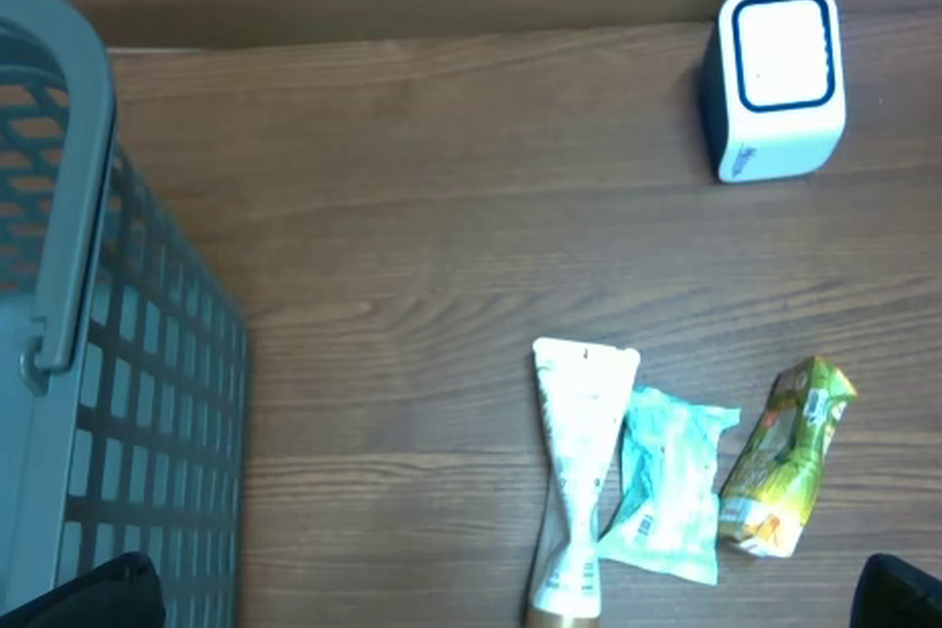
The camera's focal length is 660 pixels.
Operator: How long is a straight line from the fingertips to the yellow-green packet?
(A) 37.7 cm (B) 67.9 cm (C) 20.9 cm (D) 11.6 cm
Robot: A
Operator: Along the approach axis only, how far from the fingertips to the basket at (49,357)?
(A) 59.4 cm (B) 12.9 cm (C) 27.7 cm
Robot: B
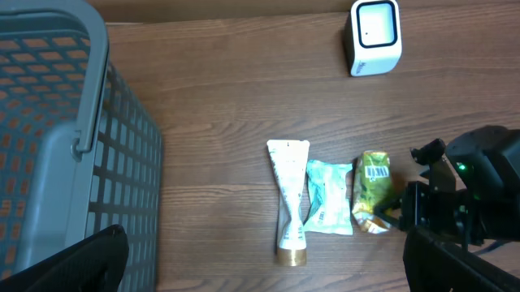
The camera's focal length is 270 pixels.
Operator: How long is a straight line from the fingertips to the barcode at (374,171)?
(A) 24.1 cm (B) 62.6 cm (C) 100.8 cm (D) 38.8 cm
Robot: D
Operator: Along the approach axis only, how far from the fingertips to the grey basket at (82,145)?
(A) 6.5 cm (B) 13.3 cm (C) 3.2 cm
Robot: B
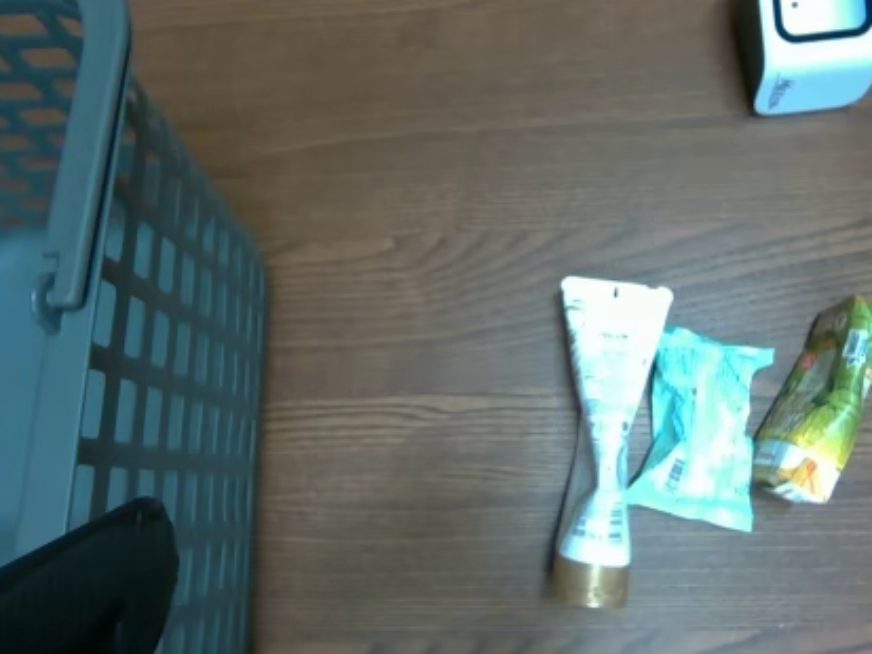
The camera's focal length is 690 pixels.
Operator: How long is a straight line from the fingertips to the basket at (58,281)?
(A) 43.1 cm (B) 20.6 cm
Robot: B
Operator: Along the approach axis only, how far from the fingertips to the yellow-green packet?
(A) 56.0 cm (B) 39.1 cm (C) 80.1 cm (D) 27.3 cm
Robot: D
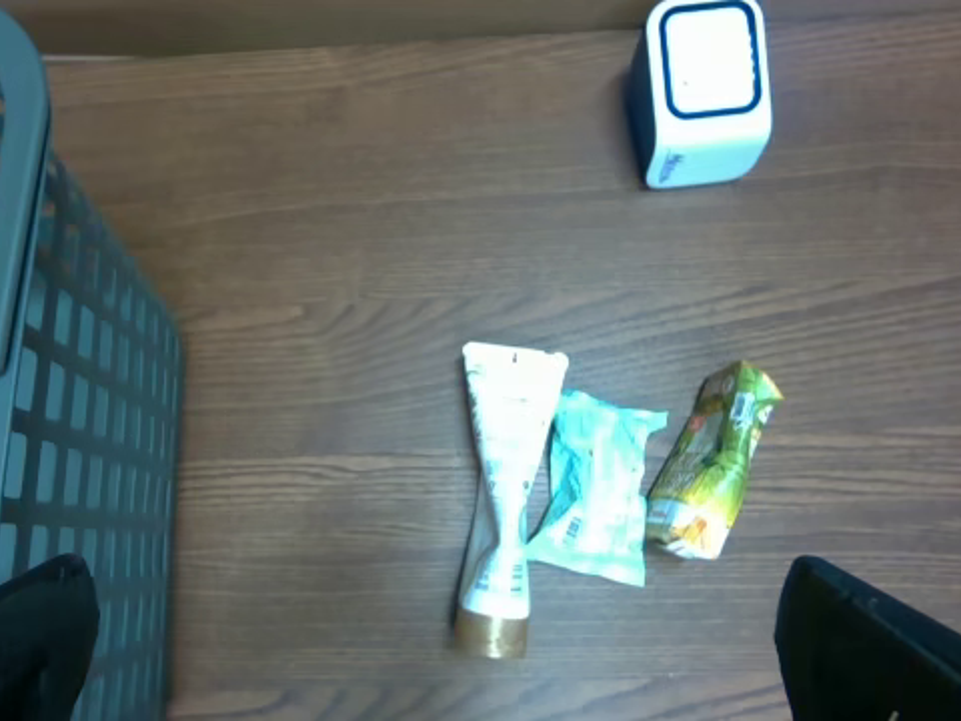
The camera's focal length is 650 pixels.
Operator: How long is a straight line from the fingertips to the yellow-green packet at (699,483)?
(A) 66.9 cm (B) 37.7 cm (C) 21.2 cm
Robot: B
